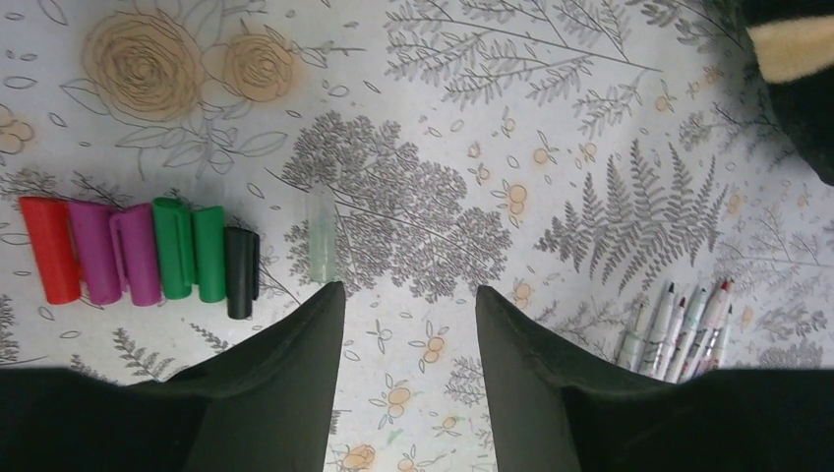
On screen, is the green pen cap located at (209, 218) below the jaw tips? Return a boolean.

False.

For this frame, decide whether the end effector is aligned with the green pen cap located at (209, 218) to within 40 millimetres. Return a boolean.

false

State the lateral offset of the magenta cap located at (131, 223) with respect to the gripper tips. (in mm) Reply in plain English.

About 109 millimetres to the left, I think.

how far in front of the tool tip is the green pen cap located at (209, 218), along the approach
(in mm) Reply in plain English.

Roughly 35 millimetres ahead of the tips.

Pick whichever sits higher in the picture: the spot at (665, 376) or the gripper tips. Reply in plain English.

The gripper tips are higher in the picture.

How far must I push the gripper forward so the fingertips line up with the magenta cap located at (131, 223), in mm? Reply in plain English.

The magenta cap located at (131, 223) is 27 millimetres ahead.

